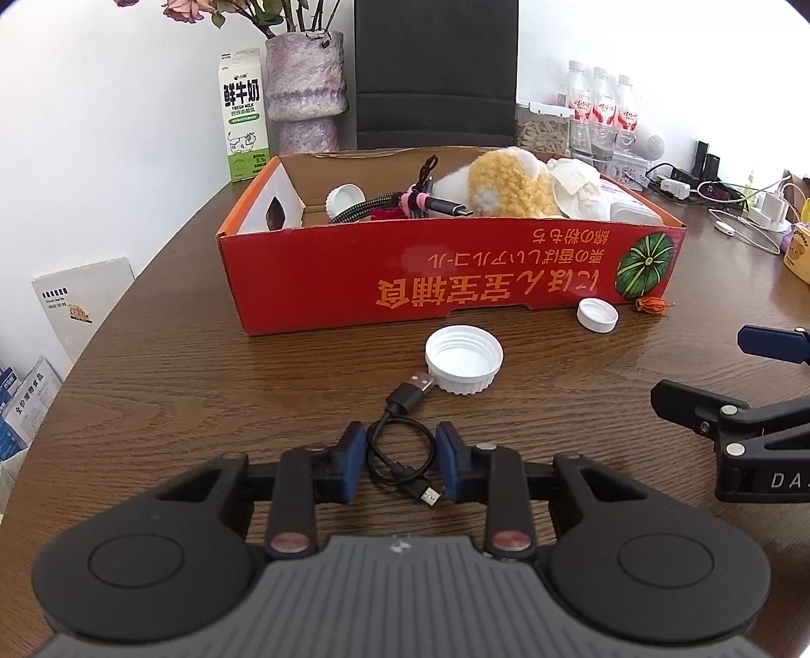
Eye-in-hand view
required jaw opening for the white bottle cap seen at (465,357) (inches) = 1.6
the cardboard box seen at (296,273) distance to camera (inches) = 8.1
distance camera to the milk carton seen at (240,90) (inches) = 18.6
